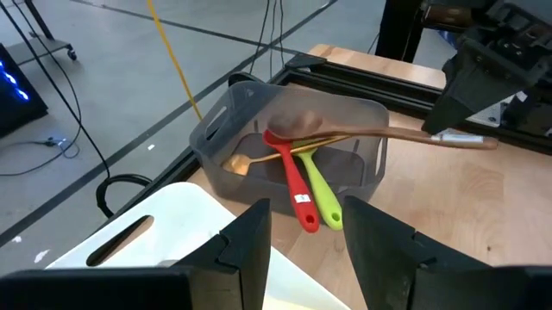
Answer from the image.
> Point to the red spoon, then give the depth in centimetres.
(291,182), 25.5cm
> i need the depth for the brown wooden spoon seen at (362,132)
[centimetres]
28.8
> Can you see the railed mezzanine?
No.
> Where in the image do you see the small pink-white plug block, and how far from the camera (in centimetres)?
Not visible.
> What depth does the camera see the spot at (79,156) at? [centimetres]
156.8
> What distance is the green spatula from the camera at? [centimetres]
23.6
